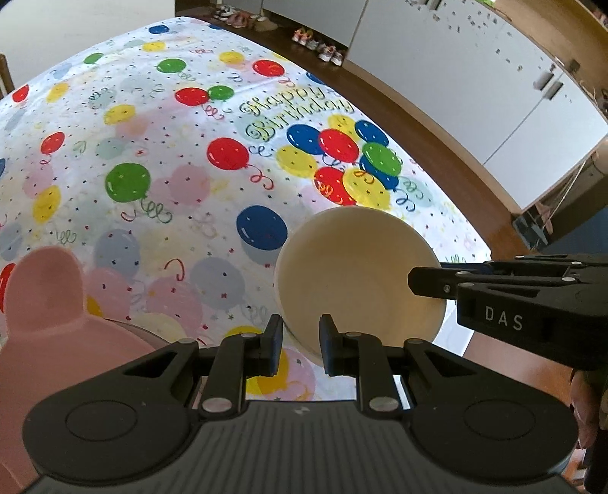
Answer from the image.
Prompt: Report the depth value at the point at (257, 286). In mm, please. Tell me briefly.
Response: Approximately 221 millimetres.

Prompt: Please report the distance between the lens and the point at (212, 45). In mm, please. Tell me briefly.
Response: Close to 369 millimetres.

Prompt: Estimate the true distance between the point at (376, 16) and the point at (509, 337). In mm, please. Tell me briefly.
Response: Looks like 2073 millimetres.

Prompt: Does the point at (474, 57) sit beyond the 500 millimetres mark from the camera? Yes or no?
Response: Yes.

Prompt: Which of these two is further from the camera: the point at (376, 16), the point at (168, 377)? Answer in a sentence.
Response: I'd go with the point at (376, 16).

